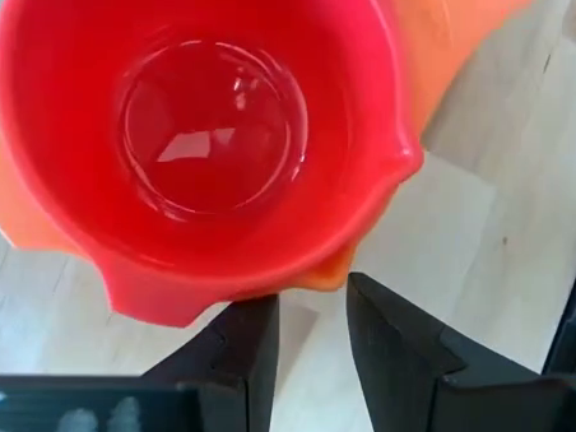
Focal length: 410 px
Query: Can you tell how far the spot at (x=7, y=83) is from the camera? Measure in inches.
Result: The spot at (x=7, y=83) sits 3 inches from the camera.
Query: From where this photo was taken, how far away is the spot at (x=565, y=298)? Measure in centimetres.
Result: Looking through the camera, the spot at (x=565, y=298) is about 17 centimetres away.
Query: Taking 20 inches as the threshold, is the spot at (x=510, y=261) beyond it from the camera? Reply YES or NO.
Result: NO.
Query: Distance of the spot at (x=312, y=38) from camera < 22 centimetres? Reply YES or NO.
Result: YES.
